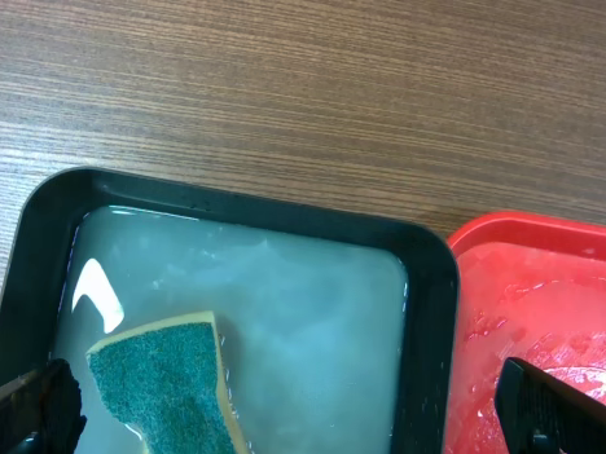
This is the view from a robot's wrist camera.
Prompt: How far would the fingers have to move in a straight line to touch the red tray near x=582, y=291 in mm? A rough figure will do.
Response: 212 millimetres

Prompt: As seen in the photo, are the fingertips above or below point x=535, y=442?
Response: above

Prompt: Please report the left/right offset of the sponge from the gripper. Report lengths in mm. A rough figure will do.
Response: 55 millimetres to the left

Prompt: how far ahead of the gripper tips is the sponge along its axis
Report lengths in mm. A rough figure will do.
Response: 62 millimetres

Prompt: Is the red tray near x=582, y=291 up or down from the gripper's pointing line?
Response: down

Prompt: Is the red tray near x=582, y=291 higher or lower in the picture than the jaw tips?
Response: higher

